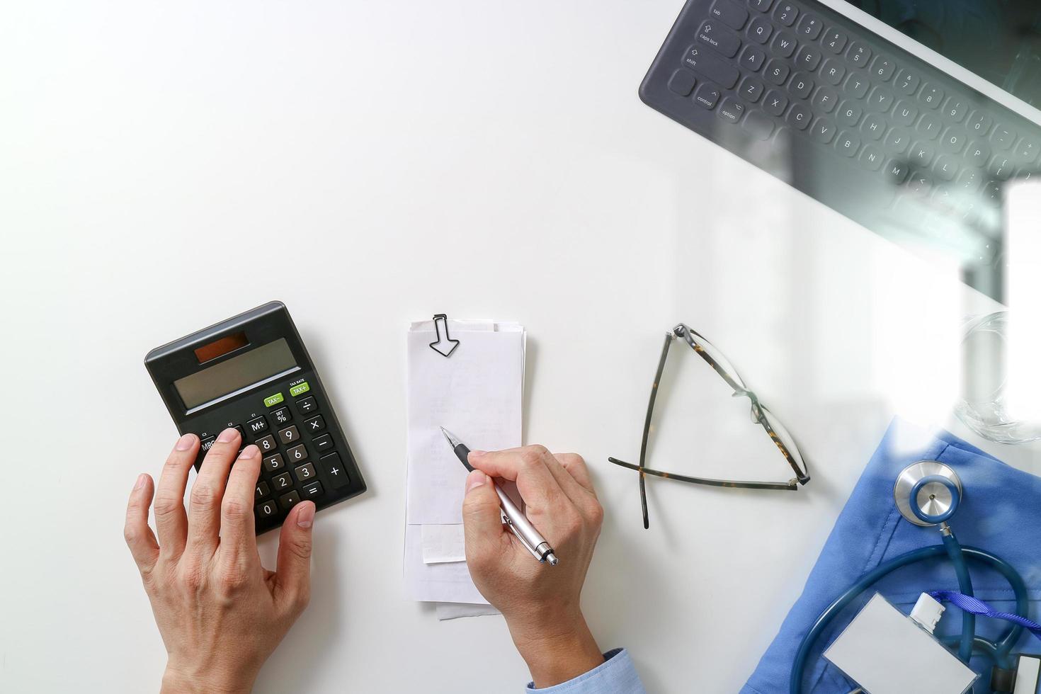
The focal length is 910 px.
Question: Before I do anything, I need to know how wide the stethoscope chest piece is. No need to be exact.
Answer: 0.05 metres.

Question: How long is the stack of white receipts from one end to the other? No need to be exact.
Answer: 0.21 metres.

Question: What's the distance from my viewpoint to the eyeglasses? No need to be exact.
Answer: 0.65 metres.

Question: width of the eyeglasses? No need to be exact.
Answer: 0.13 metres.

